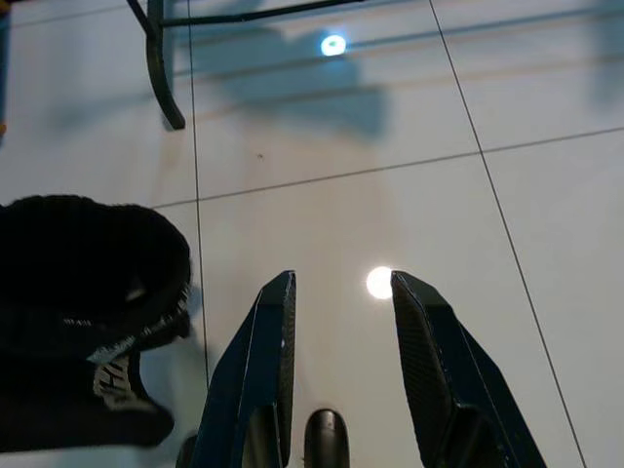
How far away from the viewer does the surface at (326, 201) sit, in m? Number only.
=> 0.808
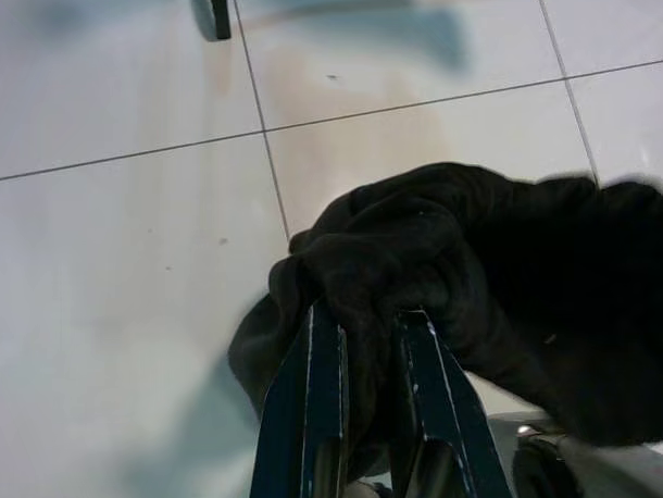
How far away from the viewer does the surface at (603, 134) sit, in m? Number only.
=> 0.858
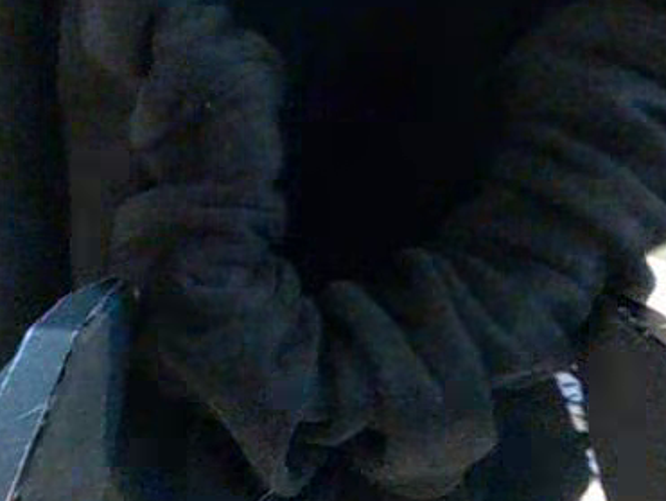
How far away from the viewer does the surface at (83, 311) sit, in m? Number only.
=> 0.092
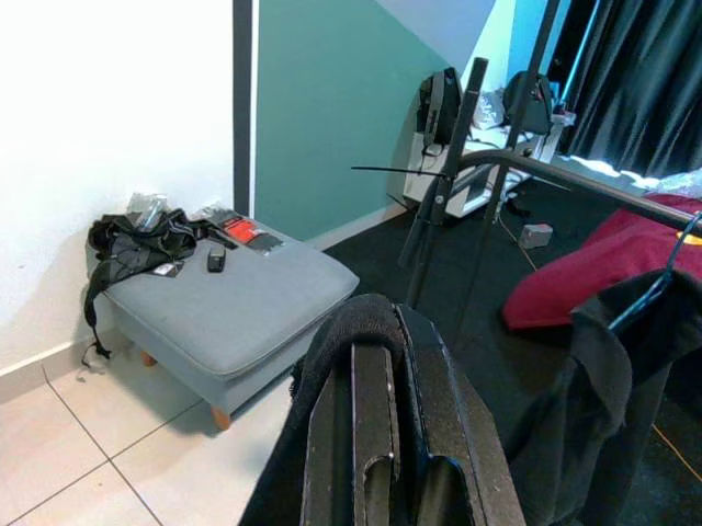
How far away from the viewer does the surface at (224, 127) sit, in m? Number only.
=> 1.355
